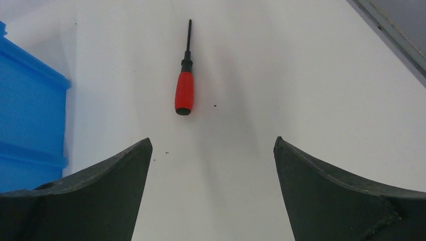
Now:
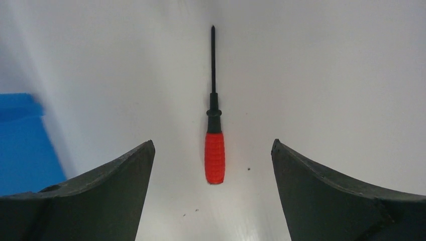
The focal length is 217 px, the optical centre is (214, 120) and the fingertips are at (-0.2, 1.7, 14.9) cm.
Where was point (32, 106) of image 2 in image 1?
[62, 81]
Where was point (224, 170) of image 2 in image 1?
[192, 102]
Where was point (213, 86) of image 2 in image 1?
[188, 48]
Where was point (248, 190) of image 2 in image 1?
[214, 123]
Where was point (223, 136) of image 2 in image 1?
[193, 78]
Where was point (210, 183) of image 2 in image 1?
[179, 112]
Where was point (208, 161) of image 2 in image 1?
[178, 93]
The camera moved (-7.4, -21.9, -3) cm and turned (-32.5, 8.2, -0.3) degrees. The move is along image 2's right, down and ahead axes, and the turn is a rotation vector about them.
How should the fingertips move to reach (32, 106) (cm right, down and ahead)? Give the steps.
In image 1: (62, 81)
Lens distortion: small
Corrected for the turn = (62, 81) rotated by (32.5, -8.2, 0.3) degrees = (-63, -104)
Disparity in y = -104 − 106 = -210 px
Pixels from centre = -104 − 120 = -224 px
Depth = (focal length × move down − pixels from centre × move ahead) / disparity = (217 × (-21.9) − (-224) × (-3)) / (-210) = (-4752.3 − 672) / (-210) = -5424.3 / (-210) = 25.8 cm
Right of the camera ≈ -22.0 cm
Down from the camera ≈ -1.7 cm
From the fingertips = (right, down, depth) − fingertips = (-22.0, -1.7, 25.8) − (-0.2, 1.7, 14.9) = (-21.8, -3.4, 10.9) cm
Between the fingers? no
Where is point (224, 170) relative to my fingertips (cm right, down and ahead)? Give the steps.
In image 1: (192, 102)
Lens distortion: small
Corrected for the turn = (192, 102) rotated by (32.5, -8.2, 0.3) degrees = (150, -49)
Disparity in y = -49 − 170 = -219 px
Pixels from centre = -49 − 120 = -169 px
Depth = (focal length × move down − pixels from centre × move ahead) / disparity = (217 × (-21.9) − (-169) × (-3)) / (-219) = (-4752.3 − 507) / (-219) = -5259.3 / (-219) = 24.0 cm
Right of the camera = (x − centre x) × depth / focal length = (224 − 214) × 24.0 / 217 = 1.1 cm
Down from the camera = (y − centre y) × depth / focal length = (170 − 120) × 24.0 / 217 = 5.5 cm
From the fingertips = (right, down, depth) − fingertips = (1.1, 5.5, 24.0) − (-0.2, 1.7, 14.9) = (1.3, 3.8, 9.1) cm
Between the fingers? no
